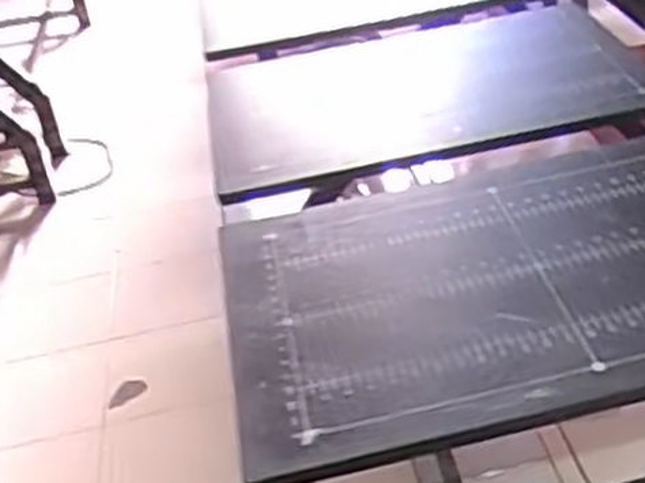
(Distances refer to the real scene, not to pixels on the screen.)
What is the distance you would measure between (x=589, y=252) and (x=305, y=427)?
0.351 metres

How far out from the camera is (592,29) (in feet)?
4.862

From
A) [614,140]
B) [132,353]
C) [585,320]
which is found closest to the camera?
[585,320]

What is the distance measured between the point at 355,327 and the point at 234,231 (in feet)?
0.882

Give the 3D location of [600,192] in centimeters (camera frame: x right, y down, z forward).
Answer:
(31.7, -5.5, 109.9)

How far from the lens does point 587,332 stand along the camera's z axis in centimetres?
88.3

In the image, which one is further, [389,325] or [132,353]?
[132,353]

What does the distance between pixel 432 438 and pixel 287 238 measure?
1.193ft

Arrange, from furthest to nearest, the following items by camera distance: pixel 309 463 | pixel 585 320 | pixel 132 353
pixel 132 353 > pixel 585 320 > pixel 309 463

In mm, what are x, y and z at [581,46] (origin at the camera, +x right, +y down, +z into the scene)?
(392, -294, 1452)

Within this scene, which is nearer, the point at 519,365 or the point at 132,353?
the point at 519,365

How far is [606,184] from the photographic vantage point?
110.9cm

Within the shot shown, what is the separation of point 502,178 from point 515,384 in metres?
0.355

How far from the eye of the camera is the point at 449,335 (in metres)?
0.905

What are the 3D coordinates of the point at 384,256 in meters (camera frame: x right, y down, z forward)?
(0.067, 0.016, 1.056)

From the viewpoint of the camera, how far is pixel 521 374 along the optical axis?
85.3cm

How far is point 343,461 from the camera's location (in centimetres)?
80.2

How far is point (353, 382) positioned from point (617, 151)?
1.581ft

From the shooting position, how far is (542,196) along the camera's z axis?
1.101 metres

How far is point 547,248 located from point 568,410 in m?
0.227

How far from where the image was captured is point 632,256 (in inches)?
38.26

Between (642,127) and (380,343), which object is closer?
(380,343)

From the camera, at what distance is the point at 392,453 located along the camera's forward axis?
812 millimetres
